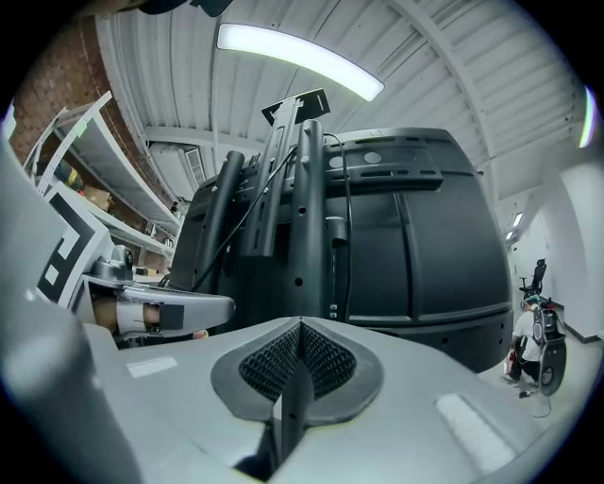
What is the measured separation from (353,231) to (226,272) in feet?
1.032

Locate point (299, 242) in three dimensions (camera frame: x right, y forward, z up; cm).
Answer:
(-0.3, 17.1, 0.3)

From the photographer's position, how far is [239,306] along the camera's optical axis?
0.292 meters

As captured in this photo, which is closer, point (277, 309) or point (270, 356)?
point (270, 356)

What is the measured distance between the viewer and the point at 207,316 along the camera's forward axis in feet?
0.354

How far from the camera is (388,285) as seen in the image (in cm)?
22.9

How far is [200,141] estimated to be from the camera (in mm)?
1286

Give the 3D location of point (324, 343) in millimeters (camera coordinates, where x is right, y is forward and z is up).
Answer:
(13, 78, -61)

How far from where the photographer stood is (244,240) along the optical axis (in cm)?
26.8

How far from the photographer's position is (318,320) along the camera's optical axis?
0.328 feet

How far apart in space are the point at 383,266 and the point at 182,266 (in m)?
0.650

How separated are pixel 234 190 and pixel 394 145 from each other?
1.170ft

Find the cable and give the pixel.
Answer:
(348, 217)

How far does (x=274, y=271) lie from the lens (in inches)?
10.97

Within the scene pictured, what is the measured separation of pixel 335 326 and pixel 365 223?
0.784 ft

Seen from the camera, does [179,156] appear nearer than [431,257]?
No

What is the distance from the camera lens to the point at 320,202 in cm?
18.8

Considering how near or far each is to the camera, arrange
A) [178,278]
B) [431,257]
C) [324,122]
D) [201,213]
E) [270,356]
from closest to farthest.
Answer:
[270,356], [431,257], [201,213], [178,278], [324,122]
